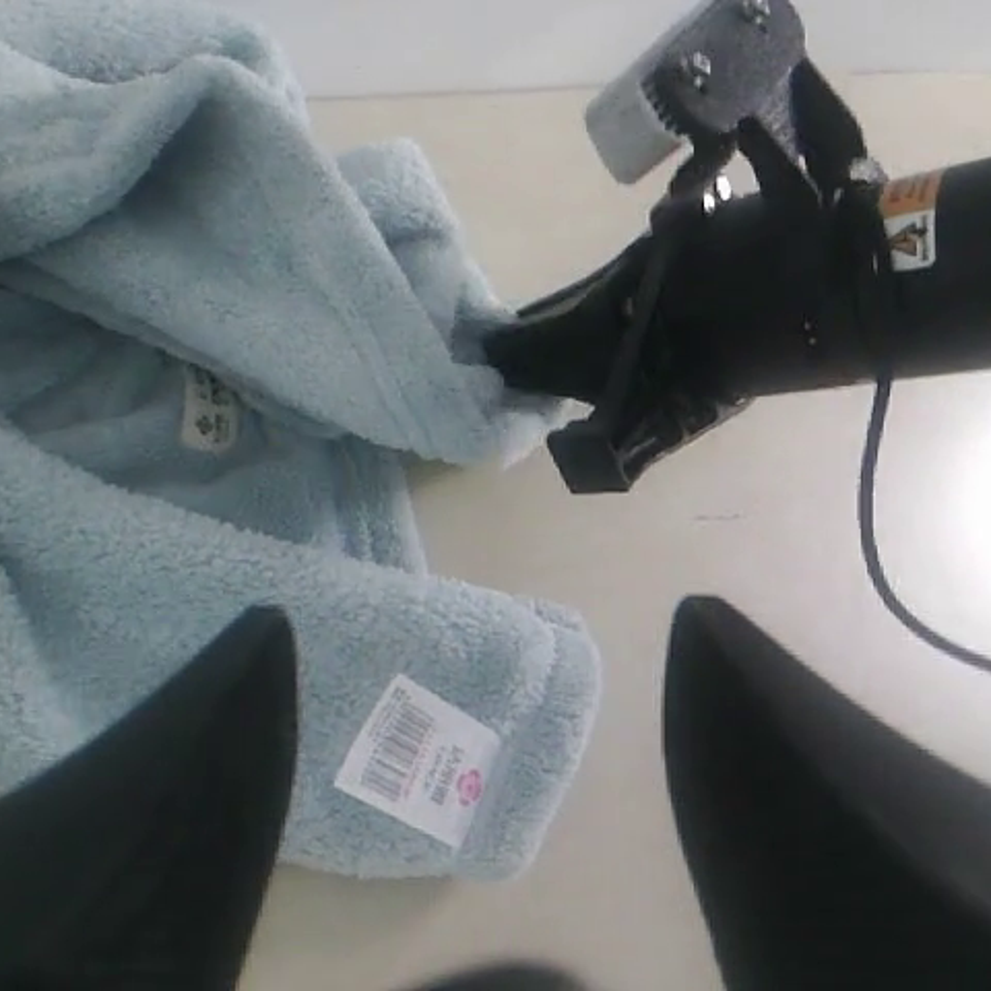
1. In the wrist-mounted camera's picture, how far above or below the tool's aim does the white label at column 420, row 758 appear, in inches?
3.6 inches down
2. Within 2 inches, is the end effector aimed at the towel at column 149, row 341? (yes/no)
no
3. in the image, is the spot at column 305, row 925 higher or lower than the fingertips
lower
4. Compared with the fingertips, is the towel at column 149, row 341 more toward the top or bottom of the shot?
top
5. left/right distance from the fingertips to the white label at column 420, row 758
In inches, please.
0.7 inches to the left
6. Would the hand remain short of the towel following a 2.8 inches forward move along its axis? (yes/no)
yes
